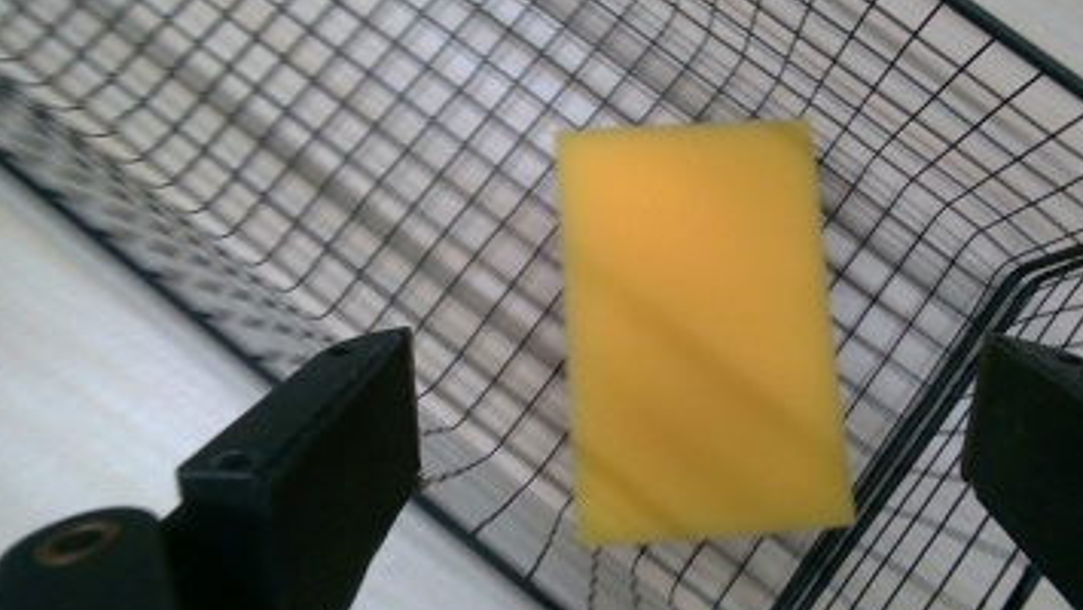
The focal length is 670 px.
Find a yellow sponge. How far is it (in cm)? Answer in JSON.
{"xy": [709, 449], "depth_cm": 16.1}
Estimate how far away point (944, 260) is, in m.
0.207
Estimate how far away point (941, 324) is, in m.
0.203
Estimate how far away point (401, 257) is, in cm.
20.3
